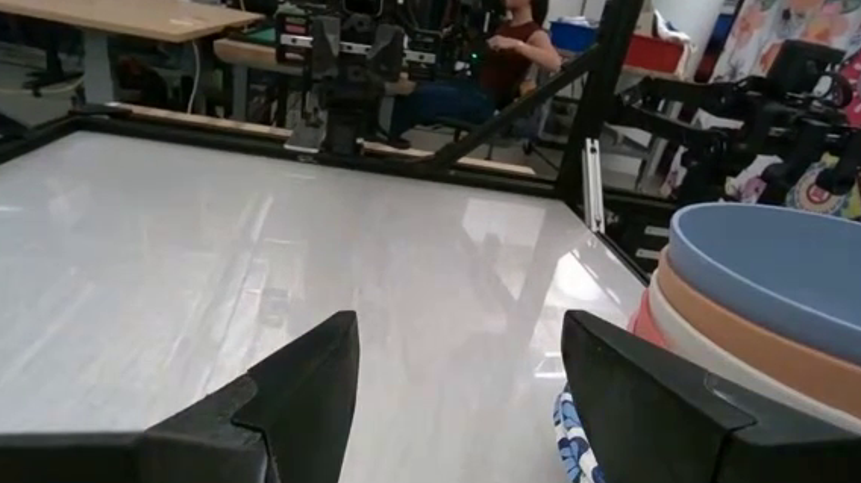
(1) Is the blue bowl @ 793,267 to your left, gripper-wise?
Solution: No
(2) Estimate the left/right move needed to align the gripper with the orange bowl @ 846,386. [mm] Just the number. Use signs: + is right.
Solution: 148
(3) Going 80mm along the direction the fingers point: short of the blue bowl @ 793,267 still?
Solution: Yes
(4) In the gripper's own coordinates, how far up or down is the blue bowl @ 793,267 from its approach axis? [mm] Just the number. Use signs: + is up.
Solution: -50
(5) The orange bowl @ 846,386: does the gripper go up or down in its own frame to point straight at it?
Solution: down
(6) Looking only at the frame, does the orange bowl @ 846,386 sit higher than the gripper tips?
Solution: No
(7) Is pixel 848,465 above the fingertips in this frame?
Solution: No
